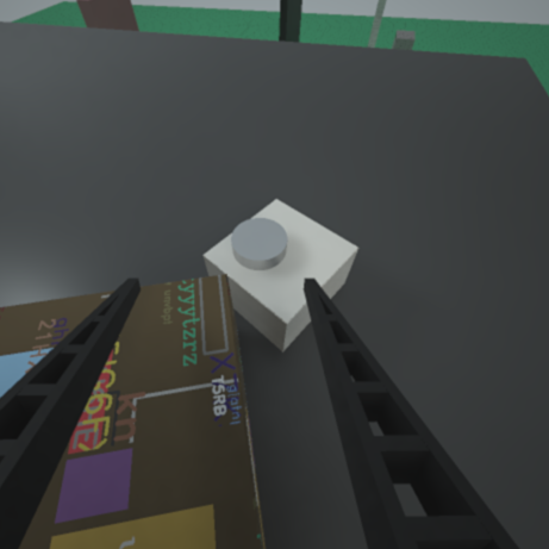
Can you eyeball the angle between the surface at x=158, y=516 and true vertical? 90°.
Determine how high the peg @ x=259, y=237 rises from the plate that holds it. 1 centimeter.
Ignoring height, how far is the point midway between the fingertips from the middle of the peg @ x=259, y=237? 5 centimeters.
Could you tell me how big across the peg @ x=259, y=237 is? 3 centimeters.
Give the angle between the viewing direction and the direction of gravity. 34°.
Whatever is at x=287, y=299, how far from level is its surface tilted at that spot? 0°.
